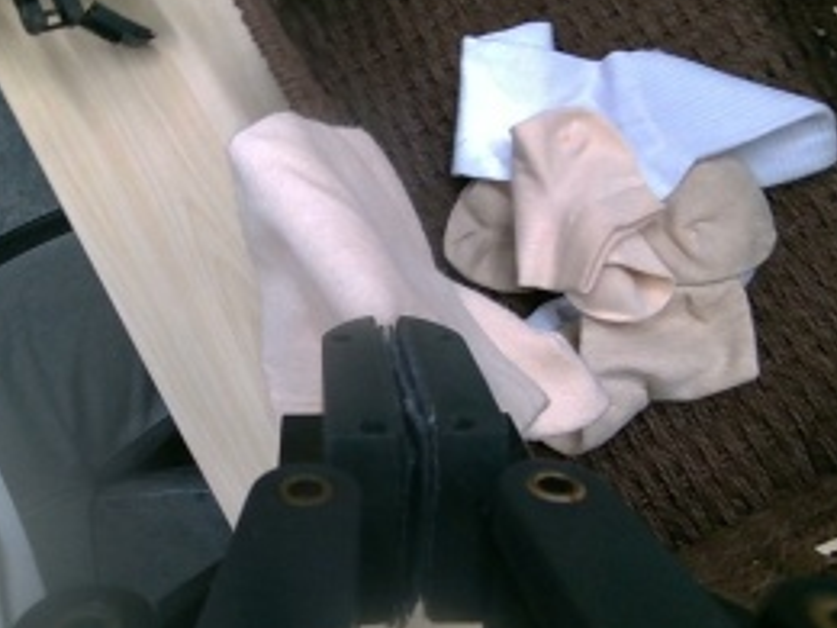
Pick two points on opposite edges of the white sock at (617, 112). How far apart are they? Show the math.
Physical size ≈ 18.3 cm
Edge pixels: (459, 96), (834, 134)
Size in pixels = √((834 - 459)² + (134 - 96)²) = 377 px
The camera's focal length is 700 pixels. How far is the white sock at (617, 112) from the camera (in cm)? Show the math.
Distance from the camera = focal length · physical size / size in pixels = 700 · 18.3 / 377 = 34.0 cm
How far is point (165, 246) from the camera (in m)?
0.43
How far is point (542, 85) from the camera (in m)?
0.37
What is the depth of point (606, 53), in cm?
38.2
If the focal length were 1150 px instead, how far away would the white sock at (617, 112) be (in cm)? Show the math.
Distance from the camera = focal length · physical size / size in pixels = 1150 · 18.3 / 377 = 55.8 cm
